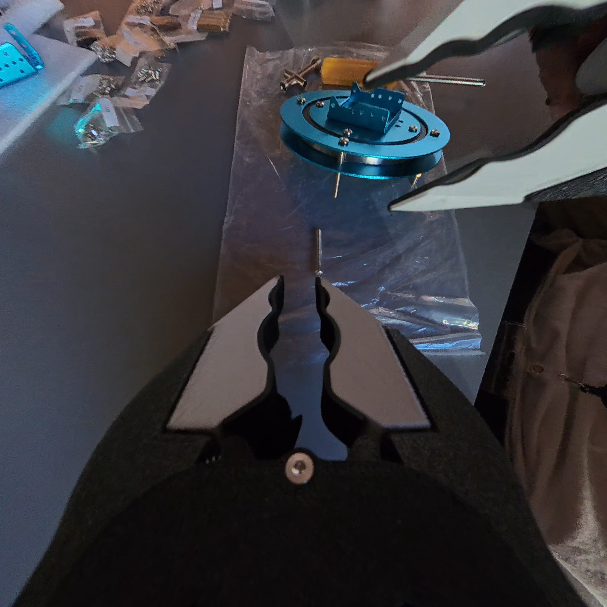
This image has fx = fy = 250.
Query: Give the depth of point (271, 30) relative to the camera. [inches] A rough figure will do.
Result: Roughly 11 in from the viewpoint.
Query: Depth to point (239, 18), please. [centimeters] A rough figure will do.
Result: Around 28 cm.
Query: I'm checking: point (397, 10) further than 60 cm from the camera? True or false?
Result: False
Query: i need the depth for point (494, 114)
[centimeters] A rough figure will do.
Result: That's 22 cm.
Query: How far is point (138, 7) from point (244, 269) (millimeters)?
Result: Looks like 359 mm.
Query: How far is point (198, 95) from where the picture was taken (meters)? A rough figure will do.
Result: Close to 0.25 m.
